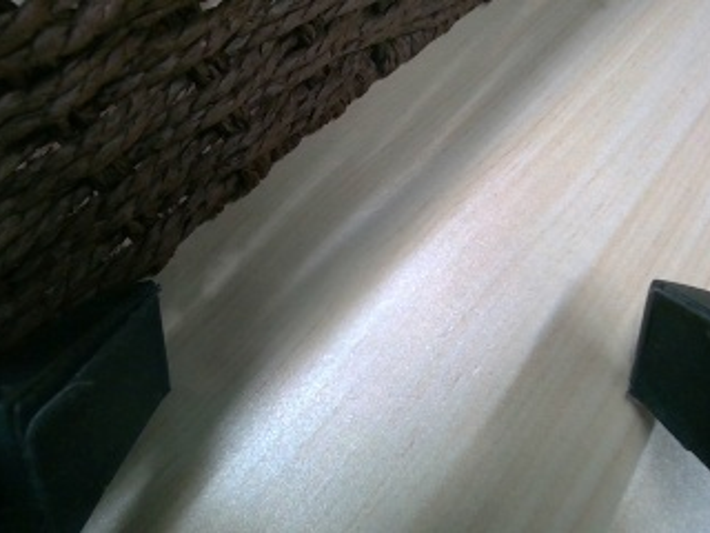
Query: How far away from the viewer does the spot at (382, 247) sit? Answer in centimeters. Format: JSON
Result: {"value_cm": 11.0}
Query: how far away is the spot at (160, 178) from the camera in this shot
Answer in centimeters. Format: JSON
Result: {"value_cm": 9.0}
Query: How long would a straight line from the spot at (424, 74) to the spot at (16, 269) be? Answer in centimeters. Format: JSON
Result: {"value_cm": 10.8}
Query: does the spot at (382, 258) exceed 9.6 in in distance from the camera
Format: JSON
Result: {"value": false}
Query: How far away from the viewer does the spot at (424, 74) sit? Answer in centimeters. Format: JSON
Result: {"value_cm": 13.4}
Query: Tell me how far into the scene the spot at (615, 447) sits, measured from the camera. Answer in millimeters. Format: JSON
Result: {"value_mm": 92}
